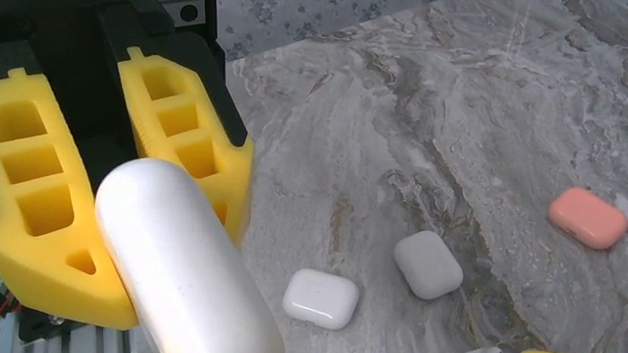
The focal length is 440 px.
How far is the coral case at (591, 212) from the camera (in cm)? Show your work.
Actual size ≈ 4.3 cm
Edges: (576, 238), (600, 198)
Apparent size = √((600 − 576)² + (238 − 198)²) = 47 px
Depth = focal length × actual size / apparent size = 440 × 4.3 / 47 = 40.3 cm
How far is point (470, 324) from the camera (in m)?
0.346
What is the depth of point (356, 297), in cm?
35.8
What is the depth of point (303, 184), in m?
0.461
